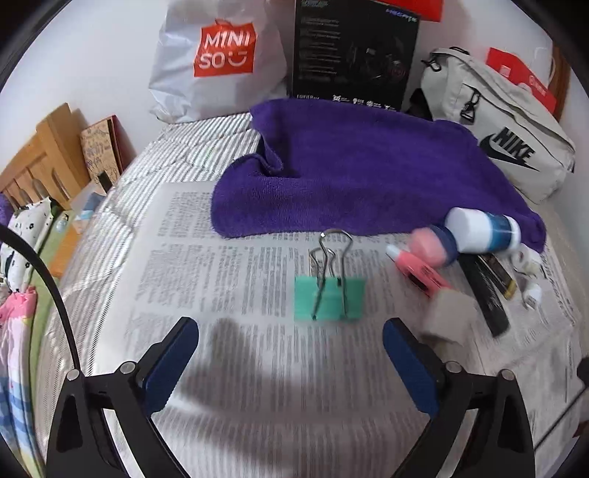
From the white-and-blue bottle at column 482, row 229, how far is the green binder clip at column 329, row 299?
a) 132 mm
b) 91 mm
c) 190 mm
Answer: a)
From the newspaper at column 228, row 279, how far is the spot at column 240, row 93?
a) 628 mm
b) 1333 mm
c) 296 mm
Answer: c)
From the beige plug adapter at column 447, row 320, how far is the purple towel at column 361, row 172?
a) 66 mm
b) 163 mm
c) 103 mm
d) 257 mm
Answer: b)
From the pink highlighter at column 416, row 274, how far is the spot at column 448, row 100?
a) 81 mm
b) 361 mm
c) 133 mm
d) 219 mm
Answer: b)
From the spot at column 284, row 407, how far is the spot at column 128, row 273?
a) 243 mm
b) 147 mm
Answer: b)
From the spot at column 122, row 184, how far is the spot at column 369, row 318?
a) 37 mm
b) 74 mm
c) 150 mm
d) 303 mm
Answer: d)
Looking at this photo, what's the depth of the newspaper at column 228, row 279?
a) 146 mm
b) 233 mm
Answer: a)
